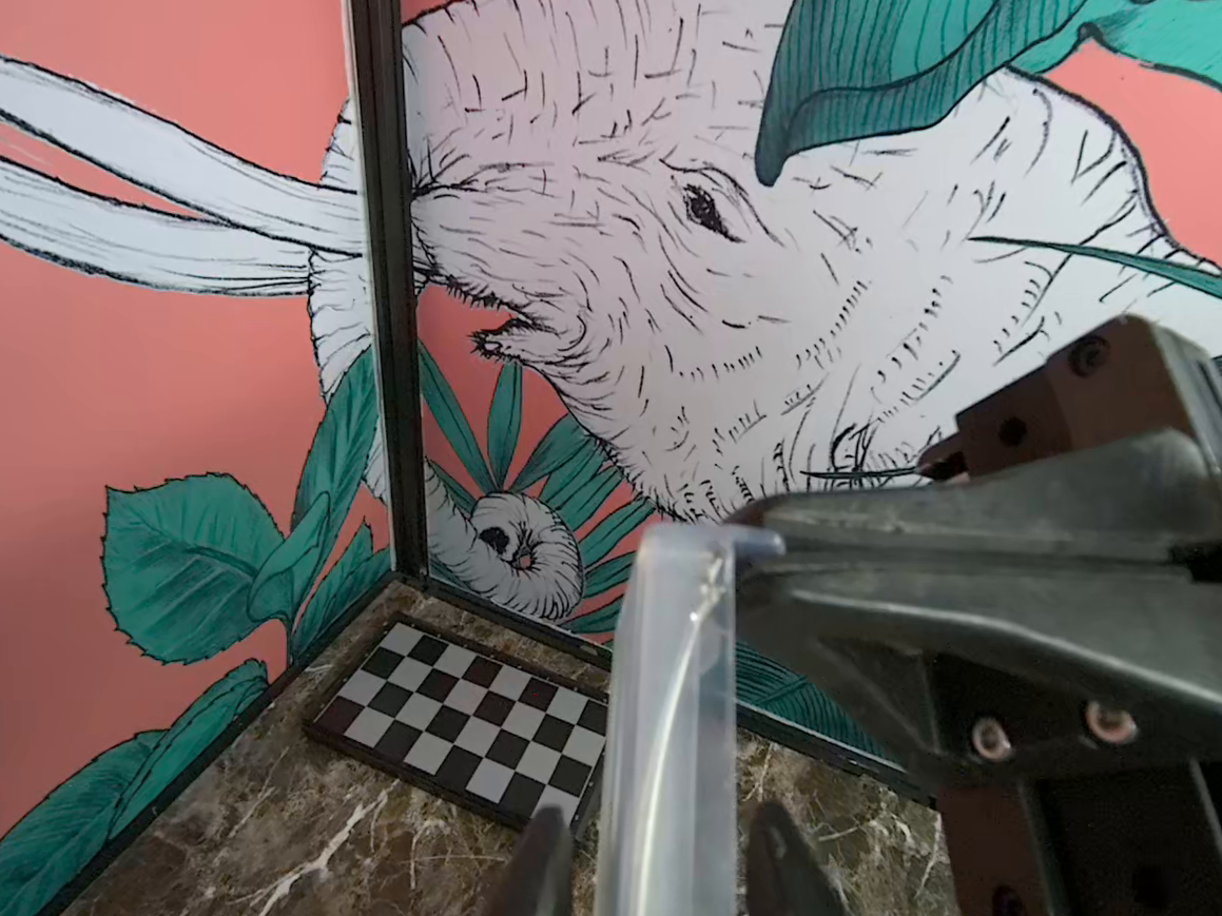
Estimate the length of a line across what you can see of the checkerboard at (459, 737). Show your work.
Actual span ≈ 13.3 cm
Edge pixels: (439, 793), (490, 657)
Span in the image = √((490 - 439)² + (793 - 657)²) = 145 px
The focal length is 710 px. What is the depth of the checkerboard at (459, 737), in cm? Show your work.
Depth = focal length × actual span / span in the image = 710 × 13.3 / 145 = 65.1 cm
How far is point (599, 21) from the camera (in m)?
0.556
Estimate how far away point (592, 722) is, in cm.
69.5
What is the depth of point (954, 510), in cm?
10.4
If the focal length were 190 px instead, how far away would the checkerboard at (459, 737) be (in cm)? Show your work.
Depth = focal length × actual span / span in the image = 190 × 13.3 / 145 = 17.4 cm
